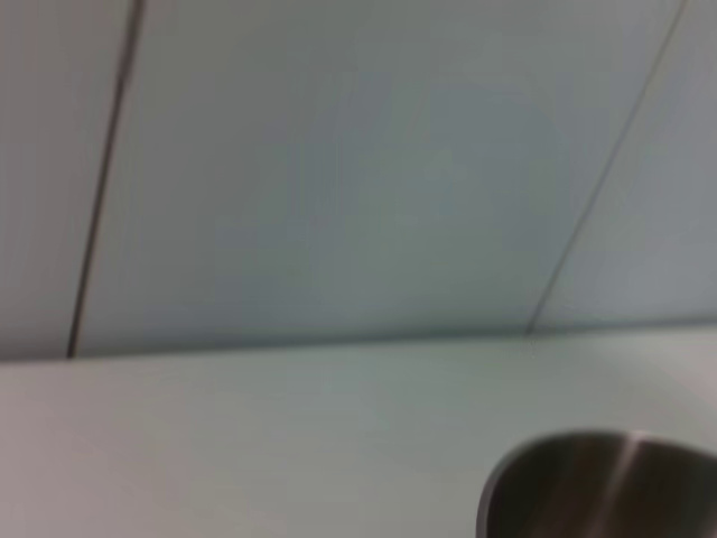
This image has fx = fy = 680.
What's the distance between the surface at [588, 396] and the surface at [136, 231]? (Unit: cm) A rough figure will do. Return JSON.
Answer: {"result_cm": 35}
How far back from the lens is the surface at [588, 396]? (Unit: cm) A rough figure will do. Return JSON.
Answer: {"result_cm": 52}
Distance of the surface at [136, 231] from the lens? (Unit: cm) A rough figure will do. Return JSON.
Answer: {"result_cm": 36}
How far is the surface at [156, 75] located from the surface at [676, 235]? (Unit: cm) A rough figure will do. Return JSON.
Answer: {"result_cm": 53}
